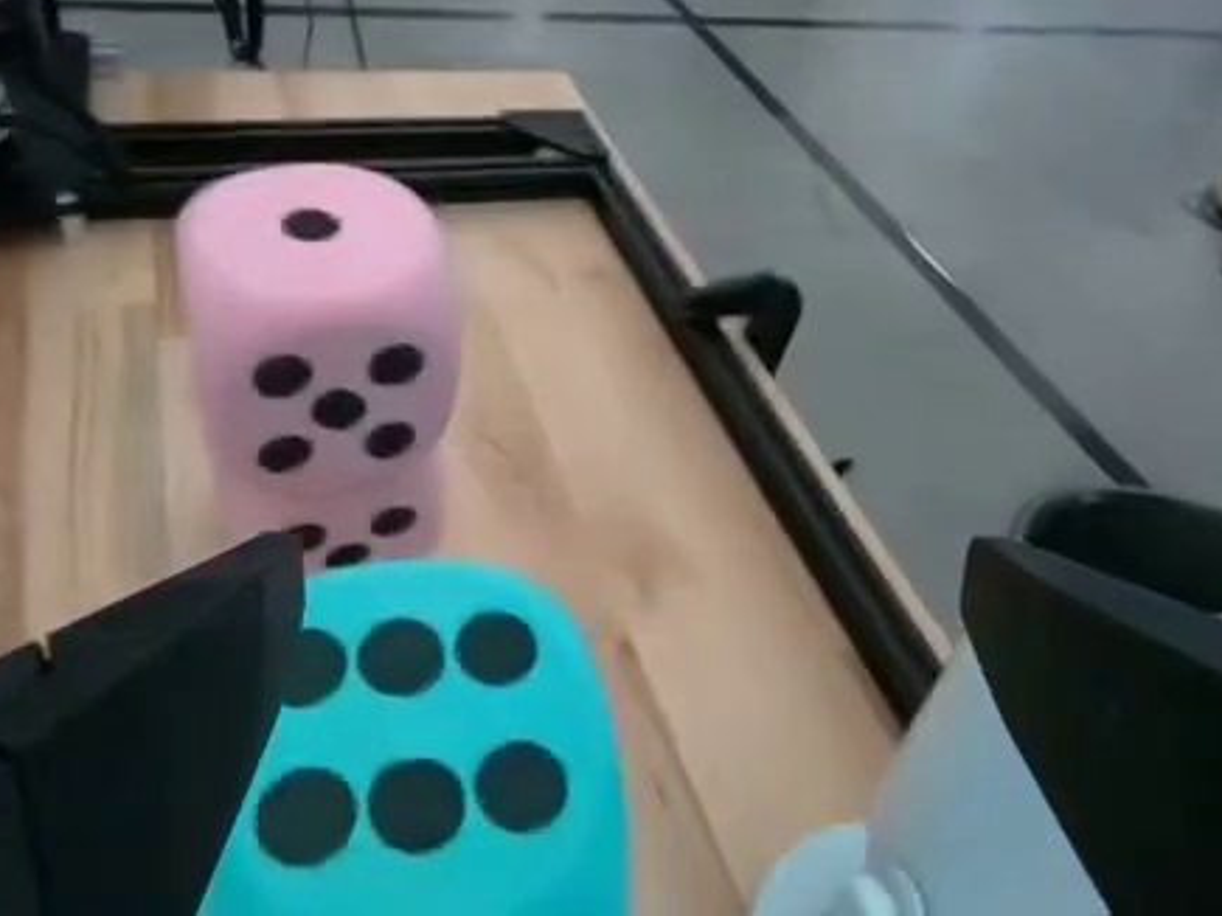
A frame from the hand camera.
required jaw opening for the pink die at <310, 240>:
76mm
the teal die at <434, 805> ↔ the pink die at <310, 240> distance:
169mm
